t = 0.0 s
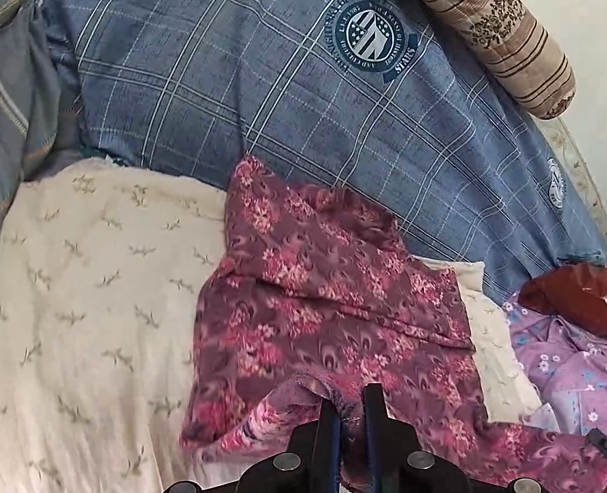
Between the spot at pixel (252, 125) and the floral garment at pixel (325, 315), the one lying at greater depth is the spot at pixel (252, 125).
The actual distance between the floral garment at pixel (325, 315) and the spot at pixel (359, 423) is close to 9.1 inches.
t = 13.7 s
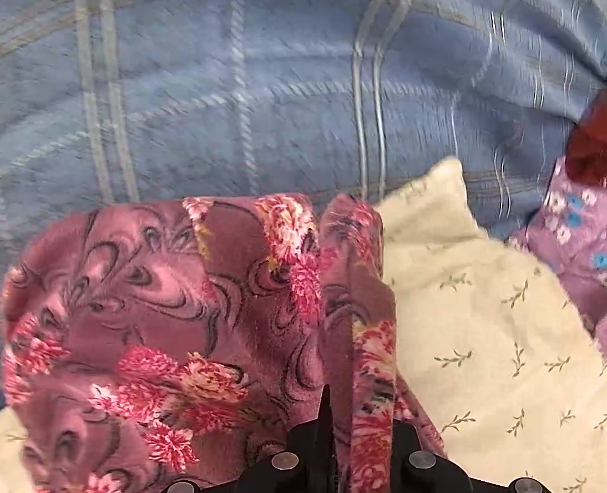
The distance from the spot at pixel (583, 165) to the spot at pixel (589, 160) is 0.5 inches.
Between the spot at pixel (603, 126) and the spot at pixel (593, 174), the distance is 2.8 inches.
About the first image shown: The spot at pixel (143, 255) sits 10.7 inches from the camera.
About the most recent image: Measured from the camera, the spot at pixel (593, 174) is 12.1 inches away.
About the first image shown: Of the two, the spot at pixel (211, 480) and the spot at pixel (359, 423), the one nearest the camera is the spot at pixel (359, 423).
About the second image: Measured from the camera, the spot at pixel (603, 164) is 11.7 inches away.
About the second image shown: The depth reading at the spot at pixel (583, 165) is 12.5 inches.
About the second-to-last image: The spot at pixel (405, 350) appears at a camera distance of 14.0 inches.
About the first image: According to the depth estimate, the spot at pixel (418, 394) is 12.2 inches from the camera.
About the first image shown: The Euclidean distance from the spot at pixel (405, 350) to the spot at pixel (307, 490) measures 12.6 inches.
